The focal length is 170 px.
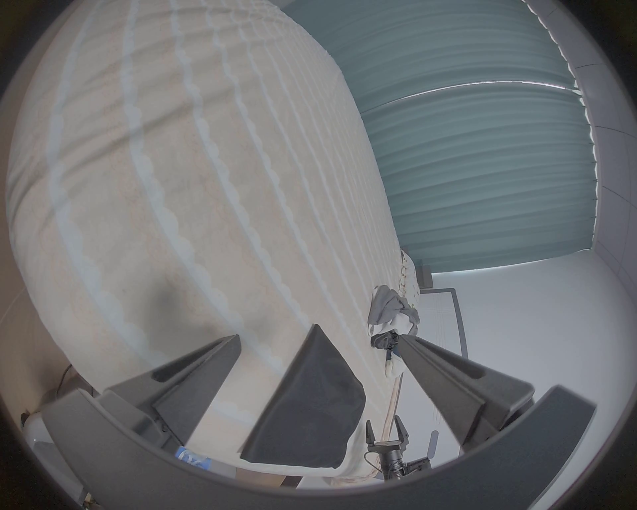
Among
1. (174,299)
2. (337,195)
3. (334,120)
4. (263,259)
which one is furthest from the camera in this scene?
(334,120)

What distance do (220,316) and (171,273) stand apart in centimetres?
6.0

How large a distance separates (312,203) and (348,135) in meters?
0.500

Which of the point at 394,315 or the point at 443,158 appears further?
the point at 443,158

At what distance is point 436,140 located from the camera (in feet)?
3.498

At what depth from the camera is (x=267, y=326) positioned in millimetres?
193

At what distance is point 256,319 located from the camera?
18.3 centimetres

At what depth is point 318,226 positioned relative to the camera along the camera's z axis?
0.318 meters

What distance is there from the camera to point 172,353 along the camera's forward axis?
0.334ft

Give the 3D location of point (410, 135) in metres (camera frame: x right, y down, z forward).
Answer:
(0.771, -0.984, 1.141)

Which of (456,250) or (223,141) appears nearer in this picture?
(223,141)

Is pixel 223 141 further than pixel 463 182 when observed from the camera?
No

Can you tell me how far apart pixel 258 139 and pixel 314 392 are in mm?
385

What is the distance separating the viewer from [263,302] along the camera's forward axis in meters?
0.194

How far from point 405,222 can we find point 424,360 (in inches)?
68.03

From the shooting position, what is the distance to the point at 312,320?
26.7 cm

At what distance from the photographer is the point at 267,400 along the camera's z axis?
0.169 m

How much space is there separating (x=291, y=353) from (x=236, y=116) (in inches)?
12.96

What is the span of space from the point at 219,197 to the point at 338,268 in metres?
0.267

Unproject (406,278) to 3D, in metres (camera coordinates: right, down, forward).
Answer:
(0.638, 0.163, 1.149)

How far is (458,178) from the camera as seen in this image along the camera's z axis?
3.690 ft

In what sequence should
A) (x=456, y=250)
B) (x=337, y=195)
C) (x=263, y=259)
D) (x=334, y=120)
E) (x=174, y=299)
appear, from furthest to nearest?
(x=456, y=250) → (x=334, y=120) → (x=337, y=195) → (x=263, y=259) → (x=174, y=299)

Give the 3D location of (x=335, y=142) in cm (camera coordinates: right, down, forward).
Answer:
(5.4, -33.2, 45.2)
